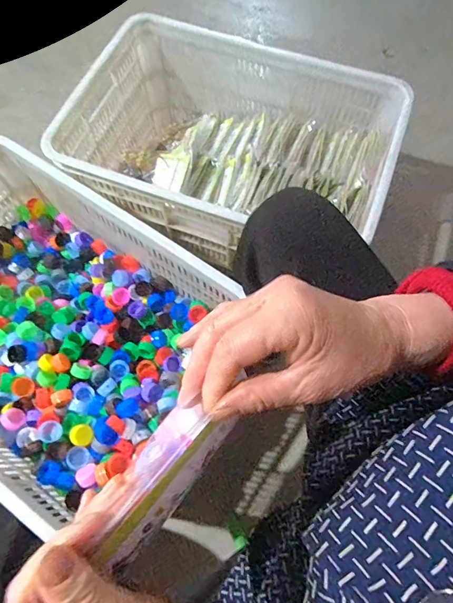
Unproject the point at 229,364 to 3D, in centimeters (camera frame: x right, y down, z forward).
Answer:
(0.2, 3.3, 21.3)

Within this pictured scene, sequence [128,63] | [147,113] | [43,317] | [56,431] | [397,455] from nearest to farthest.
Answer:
[397,455] → [56,431] → [43,317] → [128,63] → [147,113]

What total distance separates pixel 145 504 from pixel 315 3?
2.004 meters

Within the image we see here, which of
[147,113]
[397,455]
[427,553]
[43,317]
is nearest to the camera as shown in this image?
[427,553]

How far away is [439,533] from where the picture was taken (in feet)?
0.590

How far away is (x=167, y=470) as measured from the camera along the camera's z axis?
0.730 ft

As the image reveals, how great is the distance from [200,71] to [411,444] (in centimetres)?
95.3

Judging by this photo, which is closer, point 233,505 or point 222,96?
point 233,505

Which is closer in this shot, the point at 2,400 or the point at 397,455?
the point at 397,455

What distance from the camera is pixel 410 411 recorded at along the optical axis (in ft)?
1.269

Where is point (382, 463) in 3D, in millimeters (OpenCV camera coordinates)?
(85, 89, 219)

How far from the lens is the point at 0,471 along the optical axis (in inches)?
21.60

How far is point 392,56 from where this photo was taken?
4.123 ft

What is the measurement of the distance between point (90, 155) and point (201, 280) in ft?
1.357

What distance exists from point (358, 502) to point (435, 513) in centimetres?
3.8

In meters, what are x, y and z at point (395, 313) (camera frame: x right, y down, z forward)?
(0.102, 0.007, 0.242)

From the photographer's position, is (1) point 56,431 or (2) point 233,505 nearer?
(1) point 56,431

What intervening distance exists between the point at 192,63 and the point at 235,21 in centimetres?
56.3

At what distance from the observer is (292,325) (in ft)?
0.674

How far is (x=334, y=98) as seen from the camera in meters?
0.849

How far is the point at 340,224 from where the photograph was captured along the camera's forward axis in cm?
47.9

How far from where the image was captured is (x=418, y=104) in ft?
4.264

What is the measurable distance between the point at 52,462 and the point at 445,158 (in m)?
1.425
